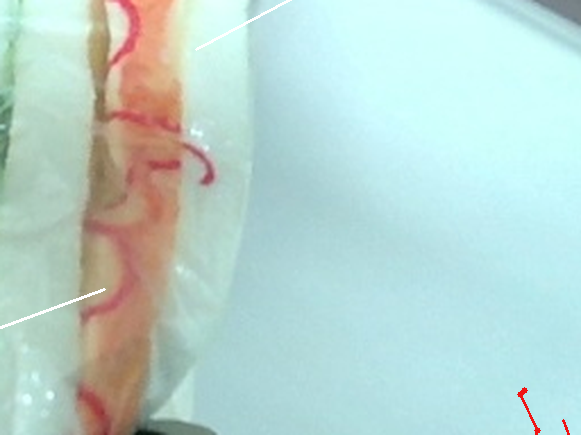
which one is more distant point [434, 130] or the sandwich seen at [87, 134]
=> point [434, 130]
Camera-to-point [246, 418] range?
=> 0.415 metres
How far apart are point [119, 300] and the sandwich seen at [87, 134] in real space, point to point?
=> 0.023 metres
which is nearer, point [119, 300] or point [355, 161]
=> point [119, 300]
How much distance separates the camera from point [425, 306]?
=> 0.403 metres
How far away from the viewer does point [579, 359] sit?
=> 0.417 metres
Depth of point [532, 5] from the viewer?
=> 0.362 metres
